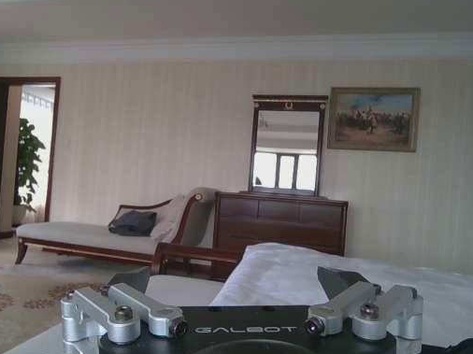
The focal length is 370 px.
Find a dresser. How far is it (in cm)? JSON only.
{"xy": [249, 218], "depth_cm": 332.6}
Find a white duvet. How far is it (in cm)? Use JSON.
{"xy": [465, 306], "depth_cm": 97.2}
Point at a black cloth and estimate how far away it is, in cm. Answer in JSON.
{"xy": [135, 222], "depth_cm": 350.5}
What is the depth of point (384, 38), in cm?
351.3
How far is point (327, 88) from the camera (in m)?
3.65
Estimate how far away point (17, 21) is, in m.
3.85
